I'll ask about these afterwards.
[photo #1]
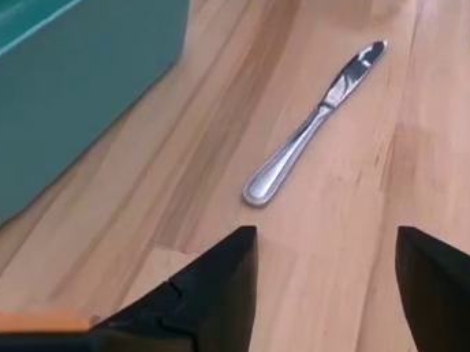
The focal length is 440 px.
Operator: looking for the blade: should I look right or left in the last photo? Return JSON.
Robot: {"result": "right"}
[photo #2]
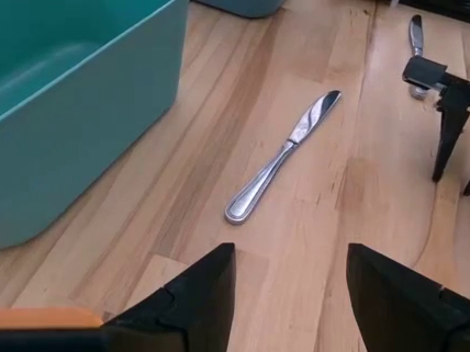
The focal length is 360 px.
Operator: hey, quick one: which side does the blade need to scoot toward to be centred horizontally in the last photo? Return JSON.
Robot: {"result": "left"}
